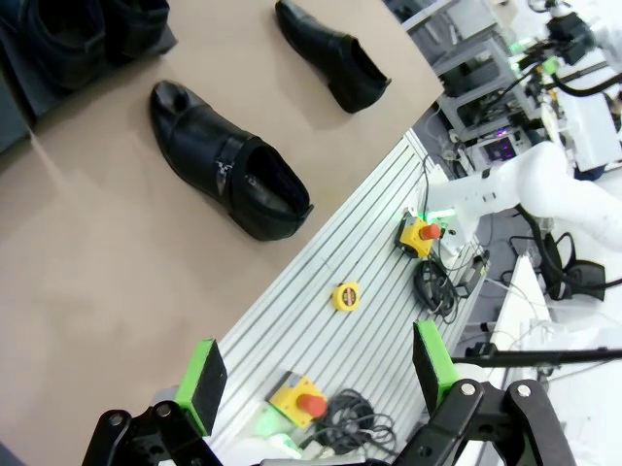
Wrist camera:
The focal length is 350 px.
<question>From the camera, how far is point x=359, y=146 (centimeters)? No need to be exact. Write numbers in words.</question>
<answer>Sixty-five centimetres</answer>
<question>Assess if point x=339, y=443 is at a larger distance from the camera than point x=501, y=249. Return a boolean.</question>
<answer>False</answer>
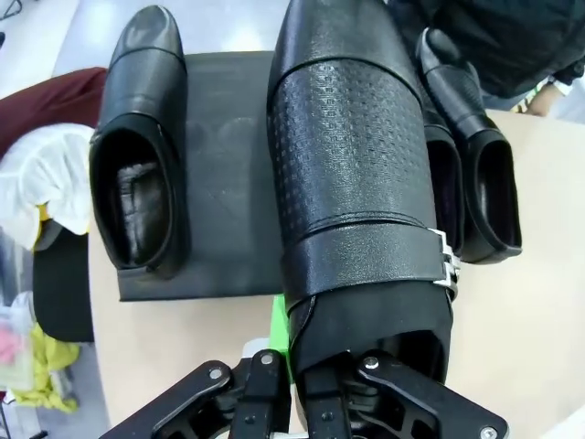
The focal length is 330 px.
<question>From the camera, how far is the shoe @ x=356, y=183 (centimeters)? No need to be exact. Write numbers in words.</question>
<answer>Eleven centimetres</answer>
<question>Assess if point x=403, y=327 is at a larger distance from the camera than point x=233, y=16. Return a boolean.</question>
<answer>False</answer>
